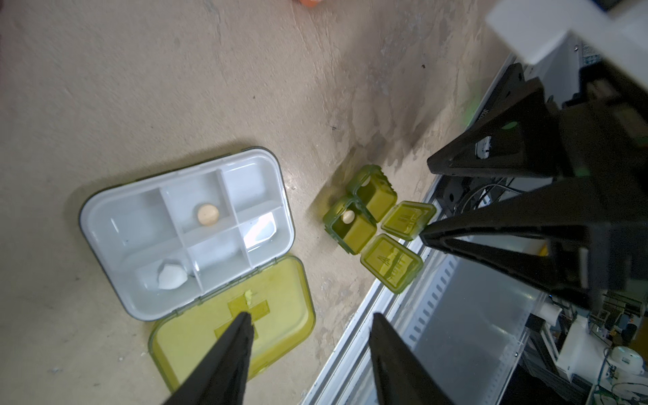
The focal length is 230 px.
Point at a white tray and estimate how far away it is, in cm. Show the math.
Location: (142, 230)
Opposite edges: (172, 171), (207, 293)
Size in the image = √((207 − 172)² + (293 − 171)²) = 127 px
Physical size ≈ 6.8 cm
Distance from the camera = focal length × physical size / size in the image = 230 × 6.8 / 127 = 12.3 cm
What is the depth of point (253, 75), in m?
0.130
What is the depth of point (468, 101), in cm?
24.8
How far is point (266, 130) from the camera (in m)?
0.139
